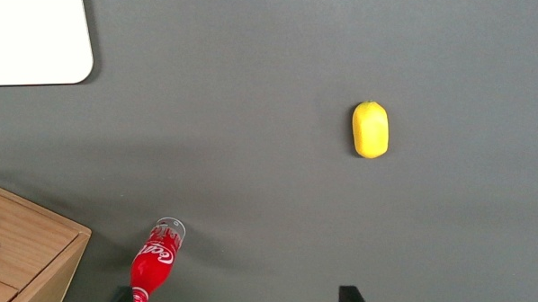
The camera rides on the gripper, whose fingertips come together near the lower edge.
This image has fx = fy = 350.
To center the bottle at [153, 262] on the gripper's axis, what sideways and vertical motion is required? Left 12.7 cm, down 10.5 cm
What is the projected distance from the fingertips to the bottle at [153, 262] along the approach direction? 29.6 cm
